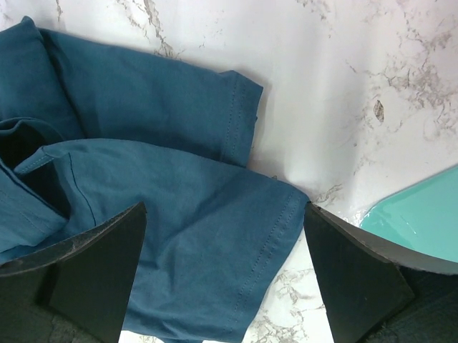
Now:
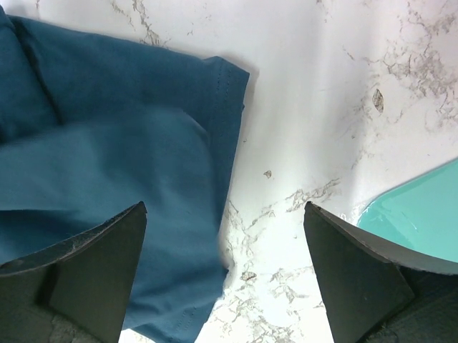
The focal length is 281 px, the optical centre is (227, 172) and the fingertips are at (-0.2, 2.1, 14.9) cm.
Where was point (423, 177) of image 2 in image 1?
[422, 183]
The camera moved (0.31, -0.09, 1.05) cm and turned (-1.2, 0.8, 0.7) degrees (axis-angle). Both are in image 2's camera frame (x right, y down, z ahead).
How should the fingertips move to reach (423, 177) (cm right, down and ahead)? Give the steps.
Match in image 1: (422, 183)
Lens distortion: small
Without the rotation = (422, 183) rotated by (1.2, -0.8, -0.7) degrees = (416, 175)
Shift in x = 416 - 423 = -7 px, too small to triangulate
Estimated depth ≈ 17.0 cm
Right of the camera = (x - centre x) * depth / focal length = (423 - 227) * 17.0 / 281 = 11.9 cm
Down from the camera = (y - centre y) * depth / focal length = (177 - 172) * 17.0 / 281 = 0.3 cm
From the fingertips = (right, down, depth) - fingertips = (11.9, 0.3, 17.0) - (-0.2, 2.1, 14.9) = (12.1, -1.8, 2.1) cm
Between the fingers? no
